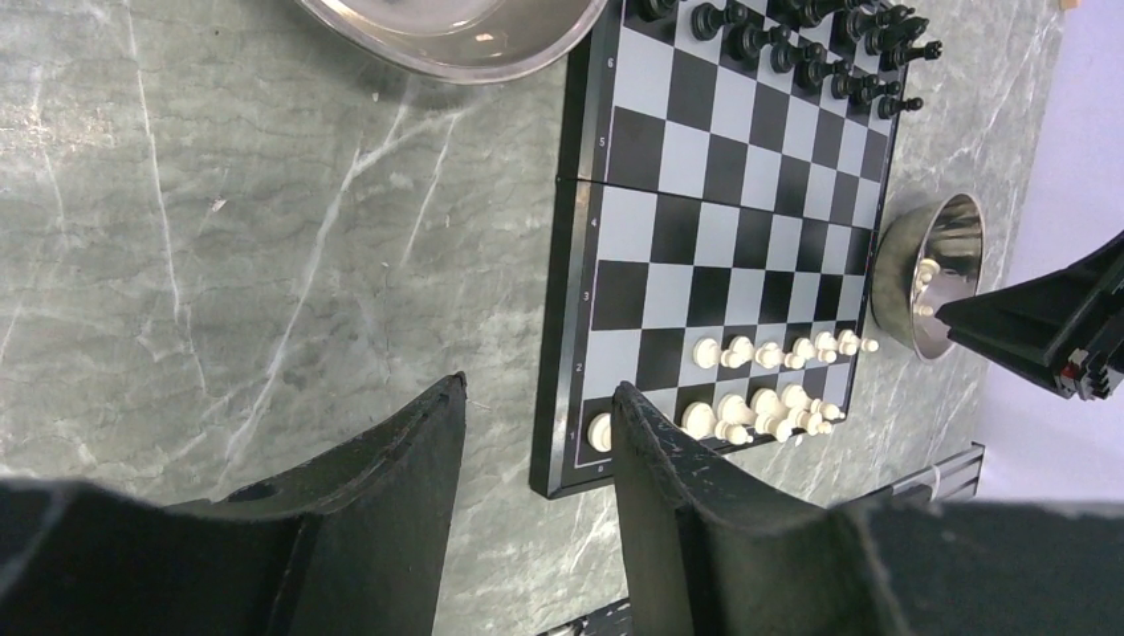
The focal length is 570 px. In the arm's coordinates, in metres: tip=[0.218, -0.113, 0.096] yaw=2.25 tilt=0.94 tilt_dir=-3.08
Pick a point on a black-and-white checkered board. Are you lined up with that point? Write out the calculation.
Black-and-white checkered board: pixel (724, 168)
Where the gripper would land if it went straight down: (400, 335)
Gap right in the image ≈ 0.164 m
Gap up in the image ≈ 0.071 m
Image right, in the arm's axes = (cos(yaw), sin(yaw)) = (cos(2.25), sin(2.25)) = (-0.628, 0.778)
Image up, in the arm's axes = (-sin(yaw), cos(yaw)) = (-0.778, -0.628)
Move = gap right * image right + gap up * image up = 0.164 * (-0.628, 0.778) + 0.071 * (-0.778, -0.628) = (-0.158, 0.083) m
New position = tip + move = (0.218, -0.113) + (-0.158, 0.083) = (0.060, -0.030) m
Length of the move = sqrt((-0.158)^2 + 0.083^2) = 0.178 m
Lined up (within 0.02 m)? 0.178 >= 0.02, so no
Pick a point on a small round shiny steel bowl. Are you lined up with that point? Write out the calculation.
Small round shiny steel bowl: pixel (911, 301)
Where the gripper would land if it went straight down: (400, 335)
Gap right in the image ≈ 0.369 m
Gap up in the image ≈ -0.010 m (as if seen from straight overhead; perspective puts the point's pixel above the landing spot)
Image right, in the arm's axes = (cos(yaw), sin(yaw)) = (cos(2.25), sin(2.25)) = (-0.628, 0.778)
Image up, in the arm's axes = (-sin(yaw), cos(yaw)) = (-0.778, -0.628)
Move = gap right * image right + gap up * image up = 0.369 * (-0.628, 0.778) + (-0.010) * (-0.778, -0.628) = (-0.224, 0.293) m
New position = tip + move = (0.218, -0.113) + (-0.224, 0.293) = (-0.006, 0.180) m
Length of the move = sqrt((-0.224)^2 + 0.293^2) = 0.369 m
Lined up (within 0.02 m)? 0.369 >= 0.02, so no
